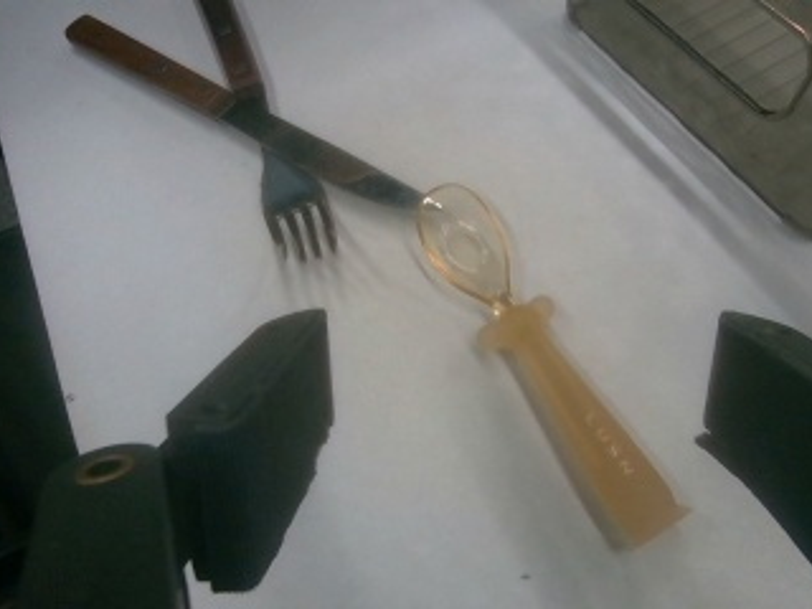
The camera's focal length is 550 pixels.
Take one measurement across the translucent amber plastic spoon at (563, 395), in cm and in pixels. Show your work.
True span: about 13.9 cm
Edge pixels: (432, 193), (654, 536)
Span in the image = sqrt((654 - 432)^2 + (536 - 193)^2) = 409 px
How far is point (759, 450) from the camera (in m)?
0.09
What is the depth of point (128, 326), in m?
0.20
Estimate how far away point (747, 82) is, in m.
0.18
